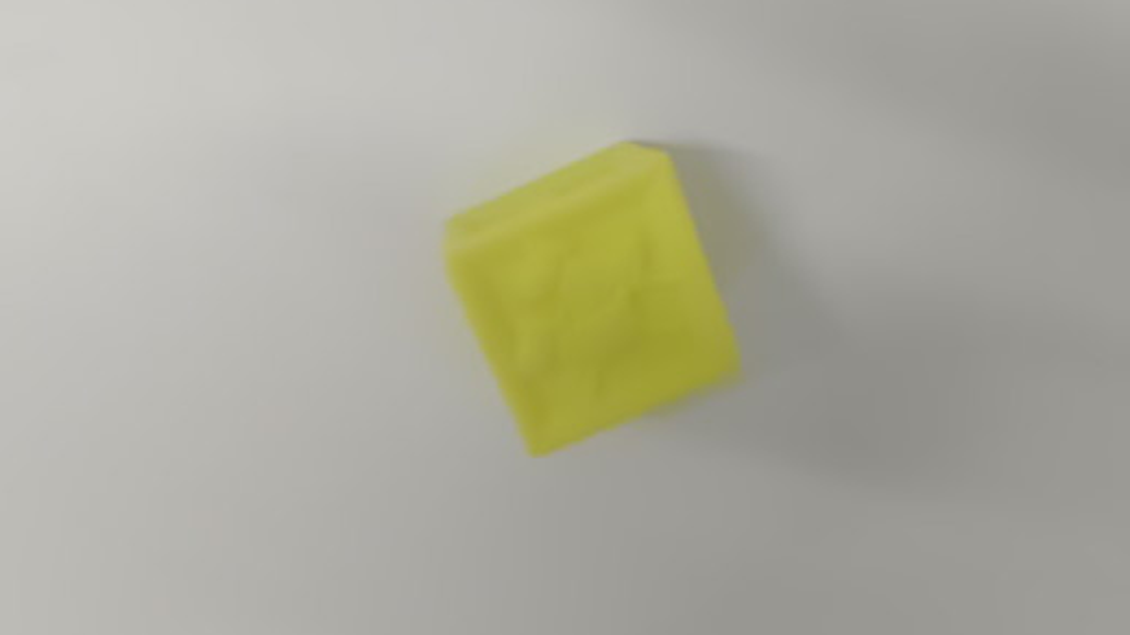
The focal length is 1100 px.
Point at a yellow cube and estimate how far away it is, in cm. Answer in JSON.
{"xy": [579, 273], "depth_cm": 24.8}
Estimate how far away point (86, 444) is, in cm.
31.0
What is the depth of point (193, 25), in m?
0.280
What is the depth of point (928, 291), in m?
0.302
